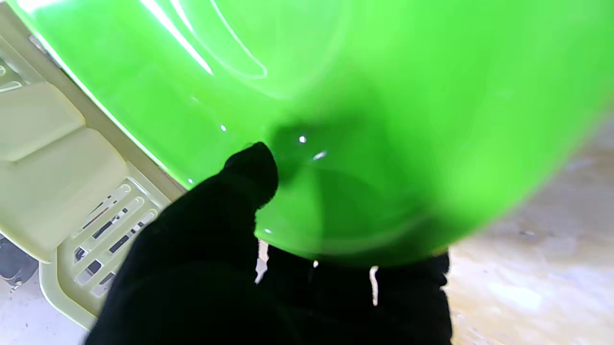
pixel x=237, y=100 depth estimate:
5.3 in
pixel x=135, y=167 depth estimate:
10.8 in
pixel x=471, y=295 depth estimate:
5.9 in
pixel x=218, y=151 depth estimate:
5.5 in
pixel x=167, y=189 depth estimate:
11.8 in
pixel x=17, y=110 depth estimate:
8.0 in
